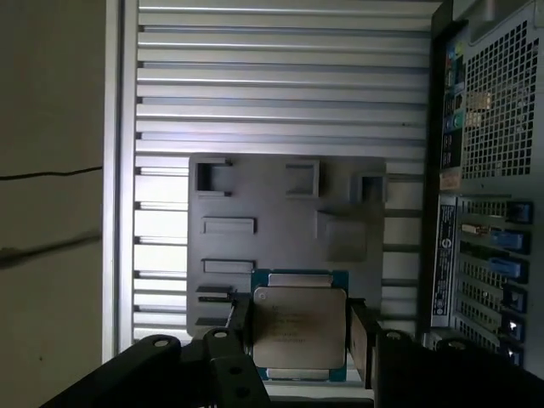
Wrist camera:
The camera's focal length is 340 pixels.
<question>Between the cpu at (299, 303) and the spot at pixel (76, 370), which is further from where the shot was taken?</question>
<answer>The spot at pixel (76, 370)</answer>
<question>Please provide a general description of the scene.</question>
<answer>A black gripper holds a computer processor above a grey tray with rectangular recesses and raised features. The tray rests on a ribbed, silver-coloured metal surface. Equipment with a perforated metal panel and several ports stands at the right, while a plain floor and dark cables are visible at the left.</answer>
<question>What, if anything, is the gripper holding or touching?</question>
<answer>The gripper is holding a square computer processor with a metal lid between its black jaws.</answer>
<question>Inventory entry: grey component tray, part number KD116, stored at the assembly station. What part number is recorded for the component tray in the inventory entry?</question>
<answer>The recorded part number is KD116.</answer>
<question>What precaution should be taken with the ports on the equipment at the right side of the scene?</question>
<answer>Keep them clean and dry.</answer>
